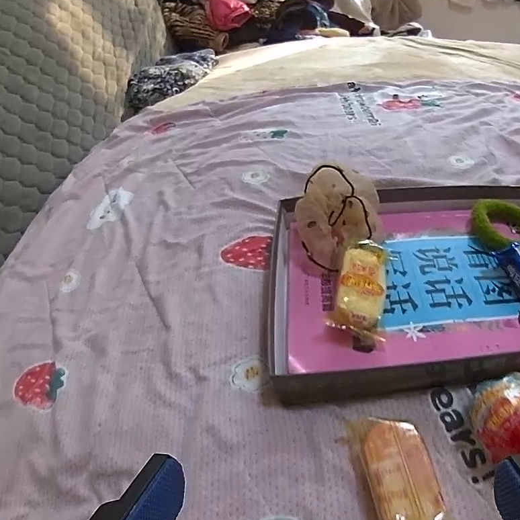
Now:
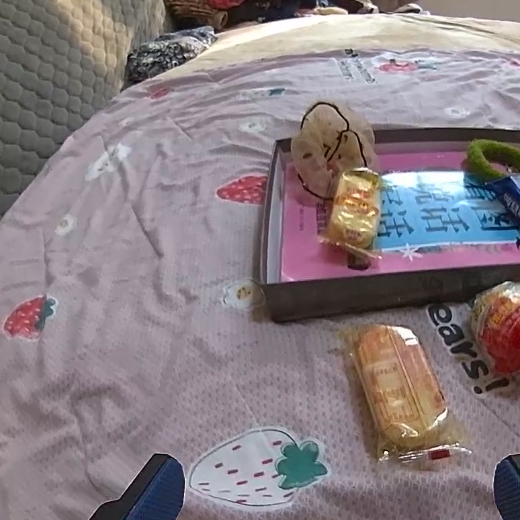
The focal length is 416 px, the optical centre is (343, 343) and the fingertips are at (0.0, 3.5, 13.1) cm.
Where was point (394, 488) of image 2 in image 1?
out of view
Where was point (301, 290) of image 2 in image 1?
[309, 381]
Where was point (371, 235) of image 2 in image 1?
[376, 316]
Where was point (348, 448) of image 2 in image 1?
out of view
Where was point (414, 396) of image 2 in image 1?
[416, 497]
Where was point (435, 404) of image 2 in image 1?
[434, 505]
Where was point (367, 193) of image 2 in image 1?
[372, 269]
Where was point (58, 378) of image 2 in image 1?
[74, 456]
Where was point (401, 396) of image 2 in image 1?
[404, 497]
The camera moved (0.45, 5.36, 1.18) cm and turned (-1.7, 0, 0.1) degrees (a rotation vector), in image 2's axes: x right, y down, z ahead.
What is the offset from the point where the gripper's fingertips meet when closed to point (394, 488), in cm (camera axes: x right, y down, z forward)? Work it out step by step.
Same point in image 1: out of view, so can't triangulate
Depth by eye: about 19.4 cm
Right of the camera: about 2.5 cm
Down from the camera: about 7.1 cm
From the fingertips = (right, down, depth) - fingertips = (2.5, 7.1, 19.4) - (0.0, 3.5, 13.1) = (2.5, 3.6, 6.3) cm
Between the fingers? no
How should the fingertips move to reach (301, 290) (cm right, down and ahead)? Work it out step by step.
Same point in image 1: (309, 381)
Lens distortion: small
With the camera's turn undone = (309, 381) rotated by (1.7, 0, -0.1) degrees = (309, 369)
Disparity in y = 369 - 290 = 79 px
Pixels from centre = 369 - 343 = 26 px
Depth = (focal length * move down - pixels from centre * move ahead) / disparity = (416 * 5.36 - 26 * 1.18) / 79 = (2229.76 - 30.68) / 79 = 2199.08 / 79 = 27.8 cm
Right of the camera = (x - centre x) * depth / focal length = (301 - 343) * 27.8 / 416 = -2.8 cm
Down from the camera = (y - centre y) * depth / focal length = (290 - 343) * 27.8 / 416 = -3.5 cm
From the fingertips = (right, down, depth) - fingertips = (-2.8, -3.5, 27.8) - (0.0, 3.5, 13.1) = (-2.8, -7.0, 14.7) cm
Between the fingers? no
